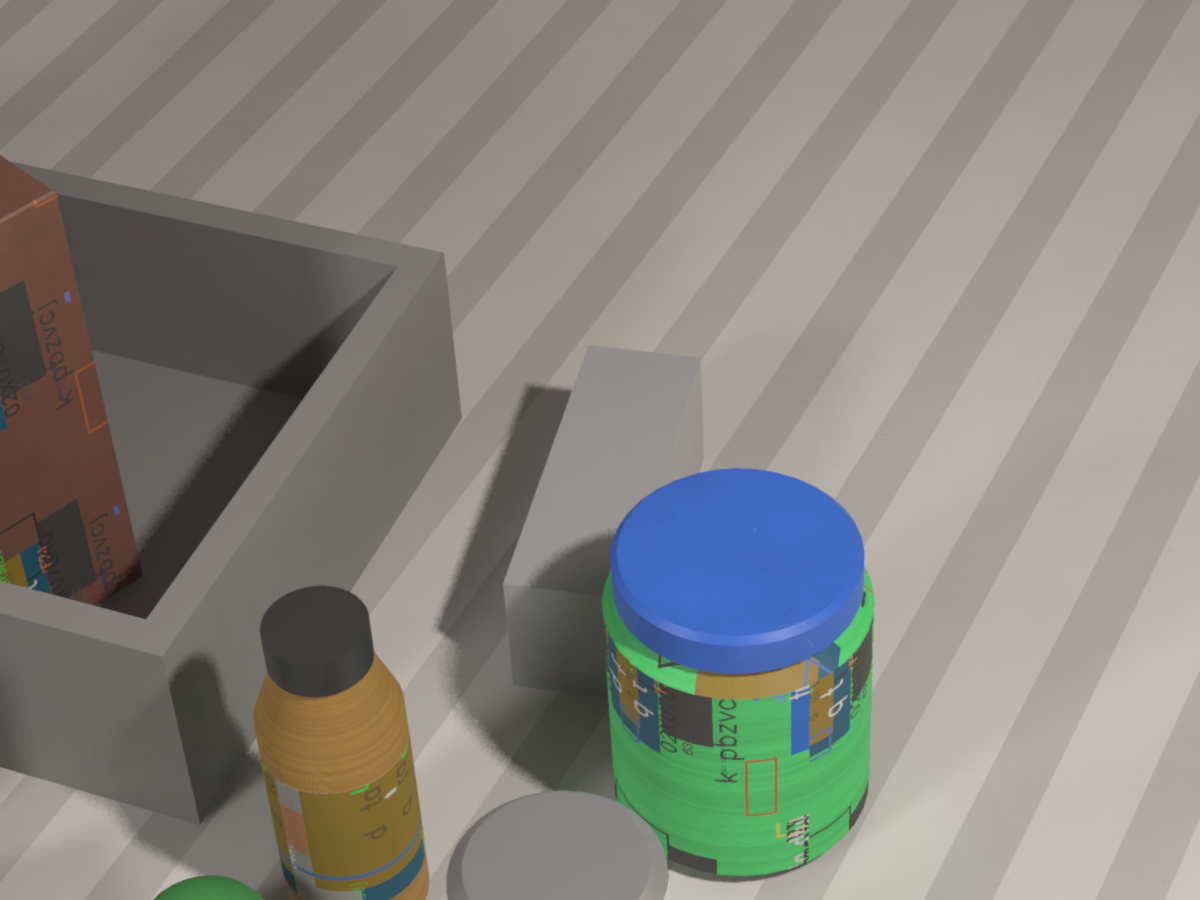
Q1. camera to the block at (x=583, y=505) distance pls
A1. 861 millimeters.

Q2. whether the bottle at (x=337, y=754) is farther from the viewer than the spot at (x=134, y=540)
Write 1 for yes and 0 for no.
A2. 0

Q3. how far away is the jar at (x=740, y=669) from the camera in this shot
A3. 743 millimeters.

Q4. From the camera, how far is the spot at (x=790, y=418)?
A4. 957 millimeters.

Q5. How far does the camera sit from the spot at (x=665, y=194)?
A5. 1060 millimeters.

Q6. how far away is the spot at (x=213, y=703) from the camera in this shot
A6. 820 millimeters.

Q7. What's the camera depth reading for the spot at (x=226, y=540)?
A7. 815 millimeters.

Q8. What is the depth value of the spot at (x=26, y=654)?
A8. 805 millimeters.

